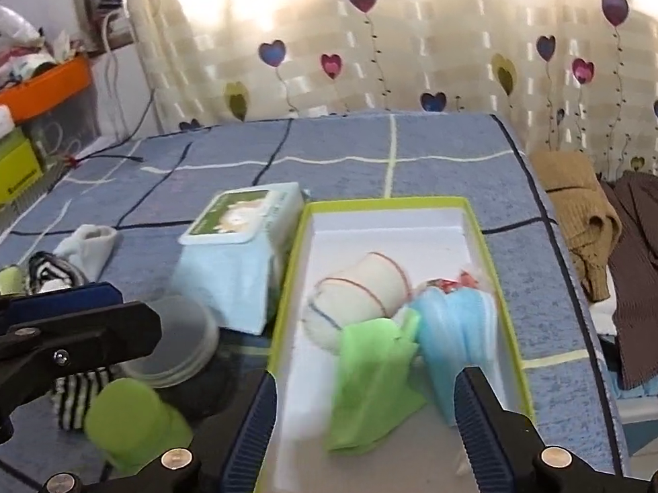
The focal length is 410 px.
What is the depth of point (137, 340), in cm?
12.5
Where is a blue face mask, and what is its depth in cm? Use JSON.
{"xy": [458, 331], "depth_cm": 24.4}
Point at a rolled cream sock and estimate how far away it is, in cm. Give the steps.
Position in the image: (356, 295)
Edge pixels: (305, 333), (401, 266)
Apparent size = √((401 − 305)² + (333 − 266)²) = 117 px
Real size ≈ 8.2 cm
Distance = focal length × real size / apparent size = 410 × 8.2 / 117 = 28.7 cm
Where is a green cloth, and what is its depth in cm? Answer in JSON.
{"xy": [370, 391], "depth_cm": 24.2}
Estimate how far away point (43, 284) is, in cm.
31.9
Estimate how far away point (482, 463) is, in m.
0.09
